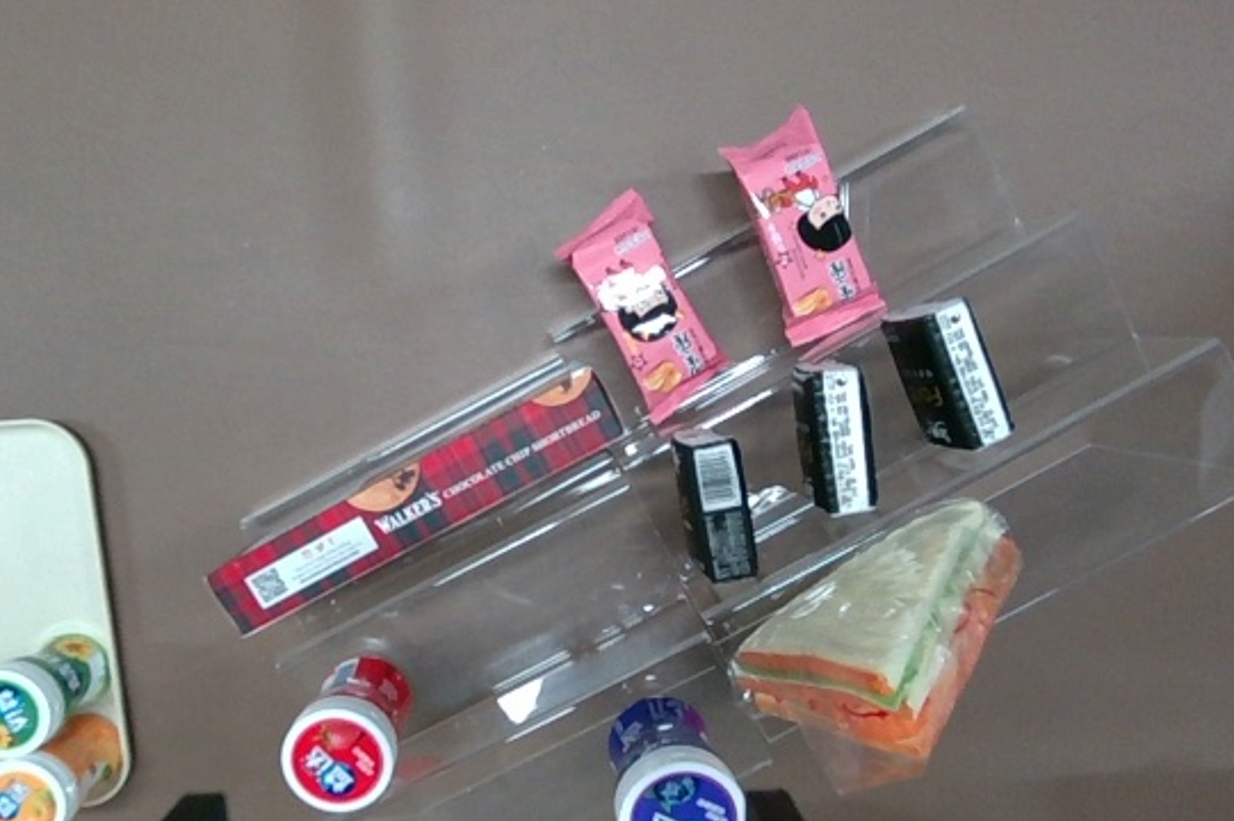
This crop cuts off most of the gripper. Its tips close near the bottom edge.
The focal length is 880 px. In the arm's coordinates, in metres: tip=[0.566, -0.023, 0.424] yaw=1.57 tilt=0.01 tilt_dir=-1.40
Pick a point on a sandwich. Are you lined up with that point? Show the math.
Sandwich: at (888, 632)
Spot straight below the gripper: (545, 497)
Gap right in the image ≈ 0.144 m
Gap up in the image ≈ -0.030 m
Image right, in the arm's axes = (cos(yaw), sin(yaw)) = (cos(1.57), sin(1.57)) = (0.001, 1.000)
Image up, in the arm's axes = (-sin(yaw), cos(yaw)) = (-1.000, 0.001)
Move = gap right · image right + gap up · image up = 0.144 · (0.001, 1.000) + (-0.030) · (-1.000, 0.001) = (0.030, 0.144) m
Target = tip + move = (0.566, -0.023) + (0.030, 0.144) = (0.596, 0.121) m
Distance to move = √(0.030² + 0.144²) = 0.147 m
Lined up (within 0.02 m)? 0.147 ≥ 0.02, so no
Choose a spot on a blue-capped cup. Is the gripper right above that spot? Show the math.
Blue-capped cup: at (676, 787)
Spot straight below the gripper: (545, 497)
Gap right in the image ≈ 0.058 m
Gap up in the image ≈ -0.095 m
Image right, in the arm's axes = (cos(yaw), sin(yaw)) = (cos(1.57), sin(1.57)) = (0.001, 1.000)
Image up, in the arm's axes = (-sin(yaw), cos(yaw)) = (-1.000, 0.001)
Move = gap right · image right + gap up · image up = 0.058 · (0.001, 1.000) + (-0.095) · (-1.000, 0.001) = (0.095, 0.058) m
Target = tip + move = (0.566, -0.023) + (0.095, 0.058) = (0.661, 0.035) m
Distance to move = √(0.095² + 0.058²) = 0.111 m
Lined up (within 0.02 m)? 0.111 ≥ 0.02, so no
